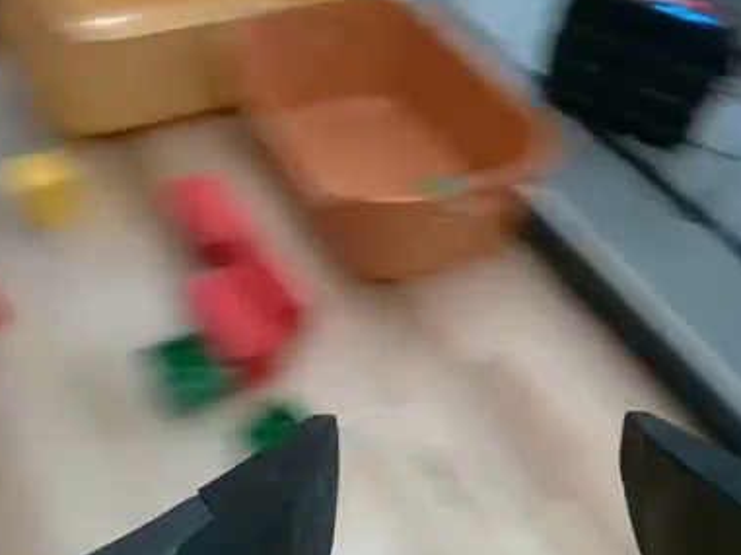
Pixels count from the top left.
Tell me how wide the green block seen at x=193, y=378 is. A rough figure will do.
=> I'd say 0.03 metres.
